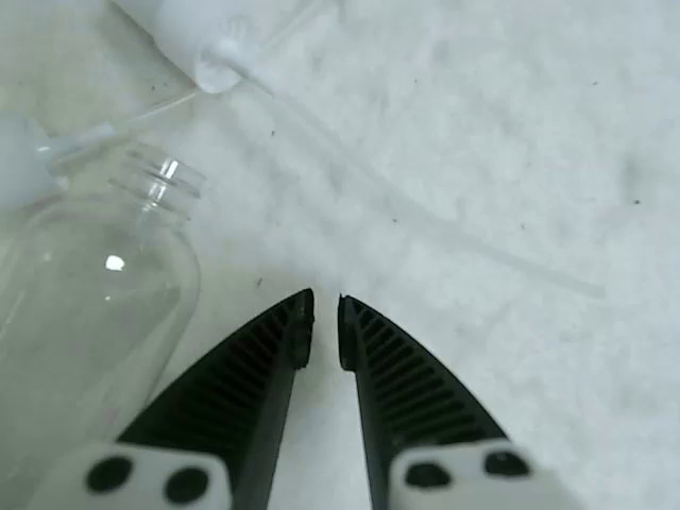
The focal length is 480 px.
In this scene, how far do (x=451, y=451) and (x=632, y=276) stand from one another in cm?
10.1

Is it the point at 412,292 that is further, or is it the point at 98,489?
the point at 412,292

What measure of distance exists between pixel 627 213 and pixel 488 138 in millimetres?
48

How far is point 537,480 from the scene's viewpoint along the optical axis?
71 mm

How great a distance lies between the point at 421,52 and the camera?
0.146 meters

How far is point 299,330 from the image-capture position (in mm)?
121

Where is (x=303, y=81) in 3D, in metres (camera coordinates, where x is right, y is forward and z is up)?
(-0.014, 0.144, 0.052)

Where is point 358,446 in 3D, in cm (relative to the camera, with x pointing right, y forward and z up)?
(0.3, 14.3, -5.7)

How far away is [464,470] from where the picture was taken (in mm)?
72

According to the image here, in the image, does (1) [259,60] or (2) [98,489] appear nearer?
(2) [98,489]

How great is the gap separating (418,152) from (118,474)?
0.111m

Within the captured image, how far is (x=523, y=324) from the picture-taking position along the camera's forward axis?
0.477ft

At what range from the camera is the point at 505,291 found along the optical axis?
0.145 m

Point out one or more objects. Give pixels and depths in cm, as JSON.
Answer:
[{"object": "uncapped bottle", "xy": [97, 308], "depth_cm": 13.5}]

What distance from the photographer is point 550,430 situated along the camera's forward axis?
0.472 feet

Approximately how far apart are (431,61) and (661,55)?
0.234 ft

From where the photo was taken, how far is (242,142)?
144 mm
